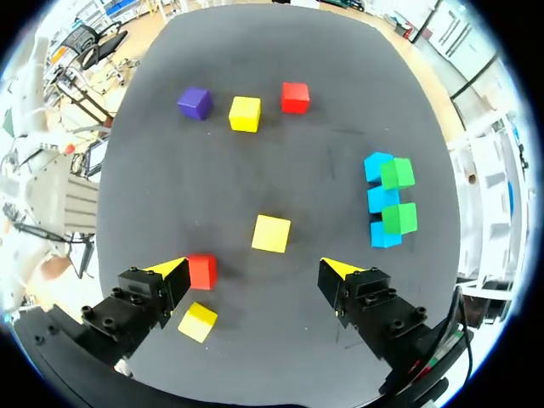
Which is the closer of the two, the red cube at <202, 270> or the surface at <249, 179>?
the red cube at <202, 270>

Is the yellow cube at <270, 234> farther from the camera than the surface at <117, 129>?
no

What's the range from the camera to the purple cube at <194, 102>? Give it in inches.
7.1 in

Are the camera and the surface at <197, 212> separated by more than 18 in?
no

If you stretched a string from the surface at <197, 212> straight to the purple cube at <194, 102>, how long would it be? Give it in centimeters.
12.9 cm

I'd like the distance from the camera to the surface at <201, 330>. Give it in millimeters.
138 mm

